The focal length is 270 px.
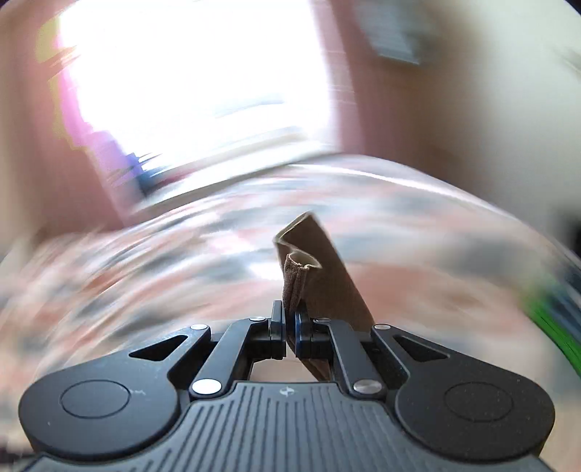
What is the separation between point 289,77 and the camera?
7.288 feet

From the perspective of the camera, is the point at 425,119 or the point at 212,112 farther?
the point at 212,112

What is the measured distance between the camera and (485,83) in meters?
1.034

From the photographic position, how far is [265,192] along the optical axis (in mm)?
1017

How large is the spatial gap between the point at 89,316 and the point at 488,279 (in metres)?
0.955

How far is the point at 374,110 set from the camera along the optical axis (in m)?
1.579

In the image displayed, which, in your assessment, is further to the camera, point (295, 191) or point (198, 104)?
point (198, 104)

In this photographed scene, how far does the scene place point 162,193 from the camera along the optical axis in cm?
197.4

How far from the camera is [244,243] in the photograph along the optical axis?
74.1cm

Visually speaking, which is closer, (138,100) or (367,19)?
(367,19)

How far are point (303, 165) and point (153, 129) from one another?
1.852 meters

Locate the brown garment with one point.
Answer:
(320, 268)

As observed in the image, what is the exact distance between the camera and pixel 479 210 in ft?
1.714

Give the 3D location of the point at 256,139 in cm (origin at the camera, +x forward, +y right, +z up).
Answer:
(241.6, -32.7, 101.8)

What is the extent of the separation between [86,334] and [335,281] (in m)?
0.710

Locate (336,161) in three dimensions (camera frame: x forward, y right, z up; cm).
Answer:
(112.0, 19.7, 37.0)

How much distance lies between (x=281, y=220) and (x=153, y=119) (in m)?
2.194

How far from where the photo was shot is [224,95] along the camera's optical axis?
87.98 inches
